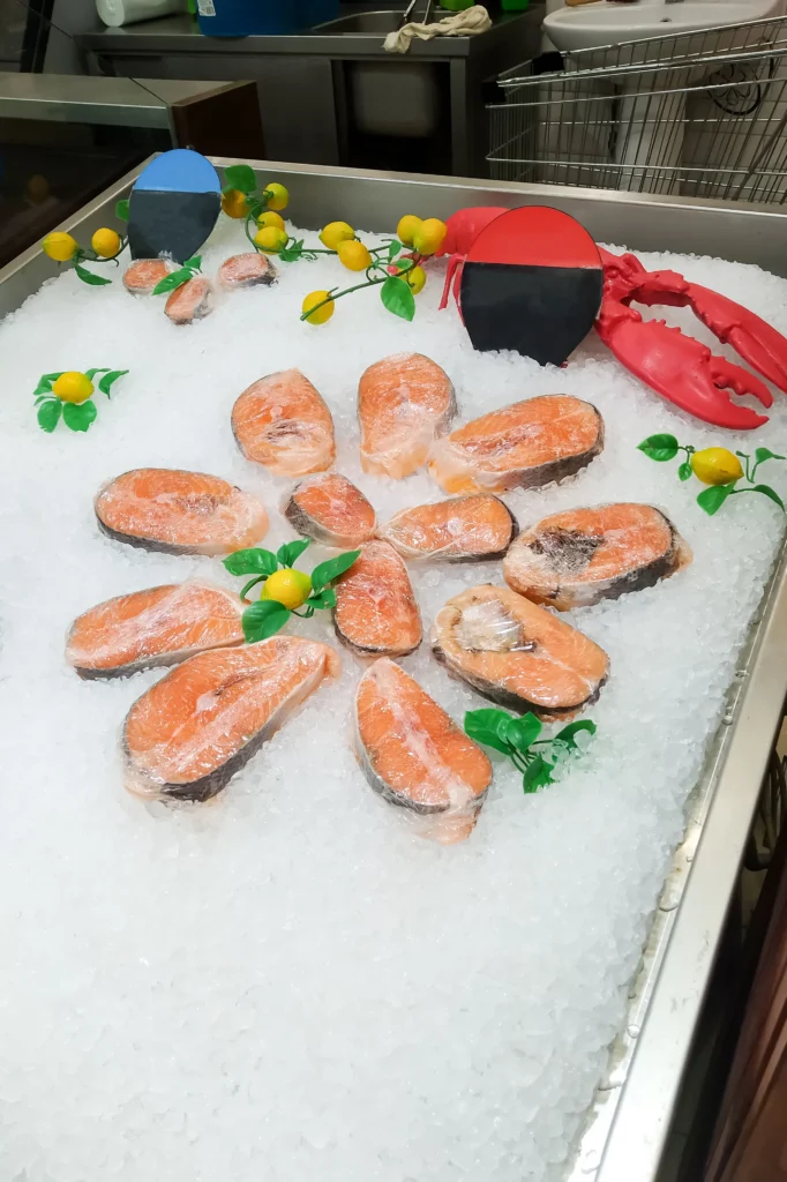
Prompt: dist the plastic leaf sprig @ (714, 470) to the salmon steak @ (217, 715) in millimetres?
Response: 446 mm

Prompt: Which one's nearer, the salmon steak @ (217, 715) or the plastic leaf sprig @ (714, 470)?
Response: the salmon steak

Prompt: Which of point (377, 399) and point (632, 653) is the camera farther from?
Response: point (377, 399)

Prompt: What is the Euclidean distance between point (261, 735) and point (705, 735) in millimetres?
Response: 307 mm

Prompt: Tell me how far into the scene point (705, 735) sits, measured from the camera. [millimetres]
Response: 676 mm

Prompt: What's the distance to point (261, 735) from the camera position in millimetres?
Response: 687 mm

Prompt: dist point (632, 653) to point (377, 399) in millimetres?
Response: 353 mm

